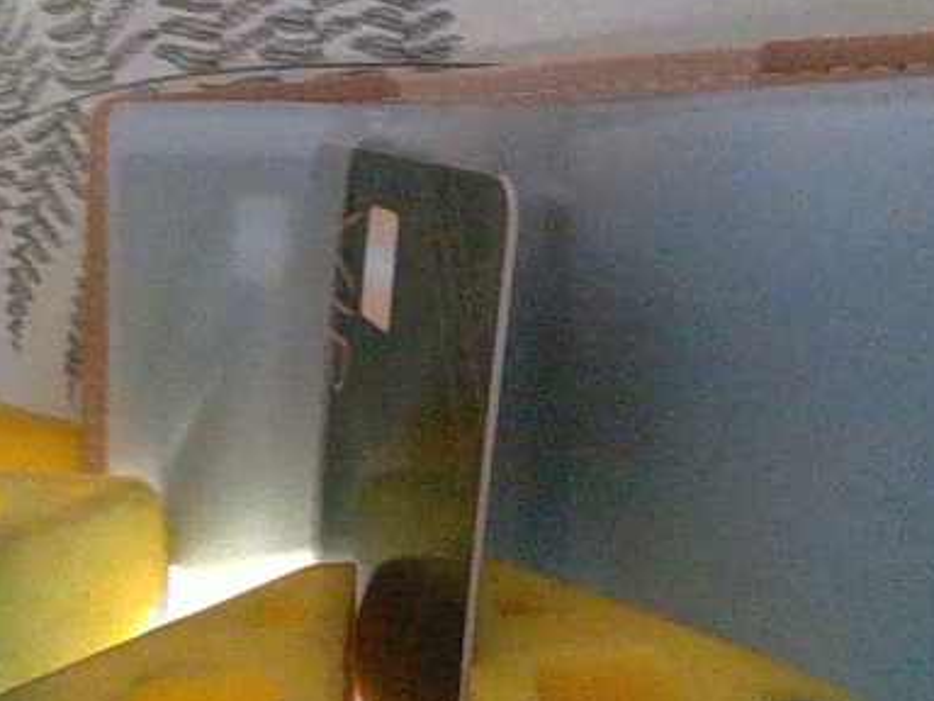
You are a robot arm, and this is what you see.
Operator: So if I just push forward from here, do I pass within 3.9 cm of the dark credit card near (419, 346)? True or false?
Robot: true
